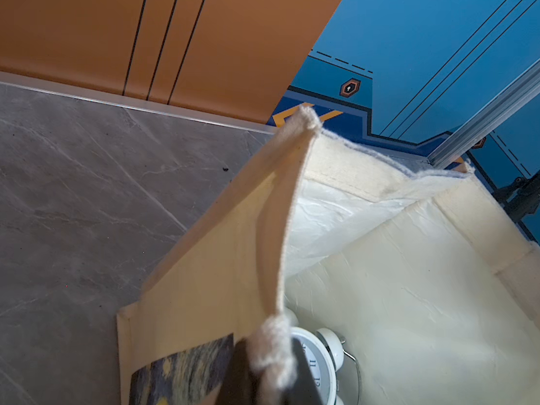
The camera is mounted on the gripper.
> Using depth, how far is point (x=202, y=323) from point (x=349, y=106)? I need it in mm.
They're about 652 millimetres apart.
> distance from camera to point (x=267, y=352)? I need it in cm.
8.3 centimetres.
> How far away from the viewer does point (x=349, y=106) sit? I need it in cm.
It's roughly 72.1 centimetres from the lens.
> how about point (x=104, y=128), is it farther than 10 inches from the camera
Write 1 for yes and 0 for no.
1
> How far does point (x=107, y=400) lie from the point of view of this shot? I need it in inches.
11.9 inches, roughly.
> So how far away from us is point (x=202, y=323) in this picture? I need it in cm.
16.0 centimetres from the camera.
